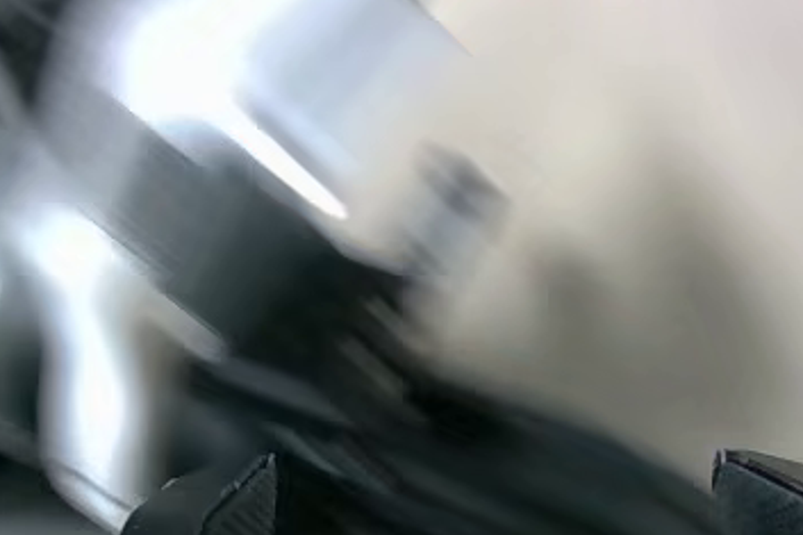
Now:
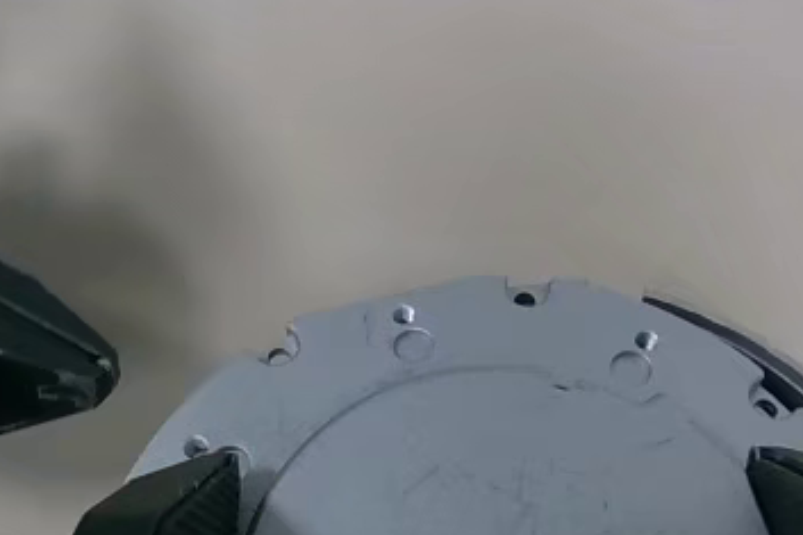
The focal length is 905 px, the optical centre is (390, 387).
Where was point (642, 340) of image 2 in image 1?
out of view
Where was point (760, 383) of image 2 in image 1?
out of view
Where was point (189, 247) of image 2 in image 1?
[748, 412]
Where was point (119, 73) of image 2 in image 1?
[670, 201]
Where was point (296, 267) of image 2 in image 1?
out of view
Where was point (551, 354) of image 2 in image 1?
out of view
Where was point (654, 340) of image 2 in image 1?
out of view
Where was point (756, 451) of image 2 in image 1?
on the gripper
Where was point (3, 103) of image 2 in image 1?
[555, 215]
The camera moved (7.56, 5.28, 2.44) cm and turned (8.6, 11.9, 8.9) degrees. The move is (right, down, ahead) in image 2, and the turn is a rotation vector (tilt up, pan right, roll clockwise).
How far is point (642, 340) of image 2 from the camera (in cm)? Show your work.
In image 1: out of view, so can't triangulate
Depth by eye ≈ 10.8 cm
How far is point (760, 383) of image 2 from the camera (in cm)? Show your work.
In image 1: out of view, so can't triangulate
Depth by eye ≈ 10.8 cm
